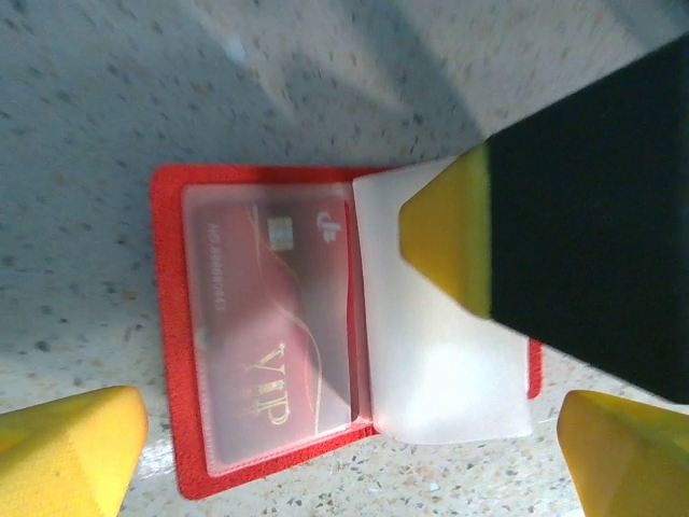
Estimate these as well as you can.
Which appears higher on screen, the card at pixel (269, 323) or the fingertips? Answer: the card at pixel (269, 323)
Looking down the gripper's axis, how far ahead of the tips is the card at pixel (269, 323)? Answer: 4.9 centimeters
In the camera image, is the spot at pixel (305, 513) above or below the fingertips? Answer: below
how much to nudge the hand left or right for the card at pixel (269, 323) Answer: left: 2.8 centimeters
